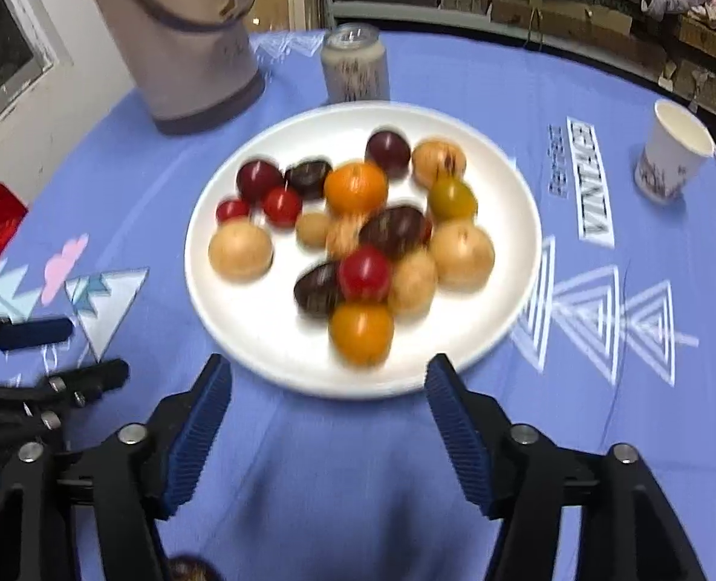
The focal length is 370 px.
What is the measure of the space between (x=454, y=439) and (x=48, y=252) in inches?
17.41

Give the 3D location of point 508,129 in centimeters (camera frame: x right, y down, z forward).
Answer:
(15.6, -16.0, 32.9)

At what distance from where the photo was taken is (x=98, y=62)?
35.91 inches

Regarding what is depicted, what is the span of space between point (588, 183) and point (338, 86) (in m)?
0.254

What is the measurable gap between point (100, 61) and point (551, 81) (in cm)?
142.6

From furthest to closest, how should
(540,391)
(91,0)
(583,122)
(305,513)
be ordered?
(91,0)
(583,122)
(540,391)
(305,513)

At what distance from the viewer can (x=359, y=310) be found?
0.673 ft

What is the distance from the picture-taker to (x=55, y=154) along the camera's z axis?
2.970 feet

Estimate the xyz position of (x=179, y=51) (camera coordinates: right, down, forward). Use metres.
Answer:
(-0.177, -0.242, 0.286)

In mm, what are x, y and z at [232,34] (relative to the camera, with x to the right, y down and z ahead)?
(-131, -277, 314)

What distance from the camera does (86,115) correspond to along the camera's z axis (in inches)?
37.99

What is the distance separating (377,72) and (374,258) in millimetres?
214

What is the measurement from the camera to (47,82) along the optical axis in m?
0.766

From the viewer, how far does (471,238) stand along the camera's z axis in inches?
8.72

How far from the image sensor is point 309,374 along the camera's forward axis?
210 mm

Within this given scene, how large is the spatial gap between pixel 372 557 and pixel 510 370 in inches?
5.65

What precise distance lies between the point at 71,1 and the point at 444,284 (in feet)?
4.828

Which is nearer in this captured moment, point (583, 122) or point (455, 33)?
point (583, 122)

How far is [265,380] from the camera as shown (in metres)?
0.234

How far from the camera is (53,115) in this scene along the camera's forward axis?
0.841 metres

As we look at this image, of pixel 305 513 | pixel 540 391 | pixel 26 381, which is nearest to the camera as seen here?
pixel 305 513

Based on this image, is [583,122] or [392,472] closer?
[392,472]
